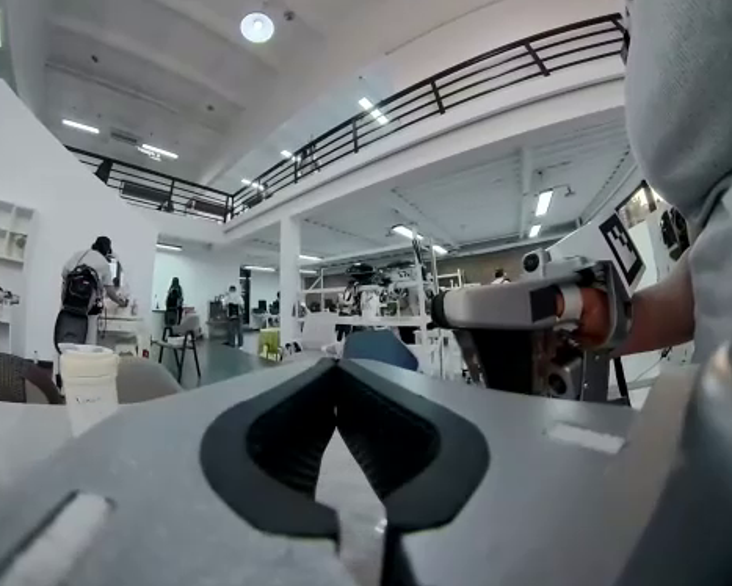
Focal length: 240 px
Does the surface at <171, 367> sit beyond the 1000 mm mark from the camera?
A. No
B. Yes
B. Yes
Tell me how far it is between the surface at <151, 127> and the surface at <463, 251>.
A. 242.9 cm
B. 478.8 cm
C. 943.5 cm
C. 943.5 cm
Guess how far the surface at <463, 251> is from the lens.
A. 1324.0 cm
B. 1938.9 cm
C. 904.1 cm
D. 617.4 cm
D. 617.4 cm
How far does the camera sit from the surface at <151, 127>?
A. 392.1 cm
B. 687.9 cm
A. 392.1 cm
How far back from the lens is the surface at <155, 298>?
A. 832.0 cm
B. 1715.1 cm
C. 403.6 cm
C. 403.6 cm
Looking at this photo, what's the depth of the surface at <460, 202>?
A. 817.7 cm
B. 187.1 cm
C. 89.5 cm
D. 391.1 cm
D. 391.1 cm
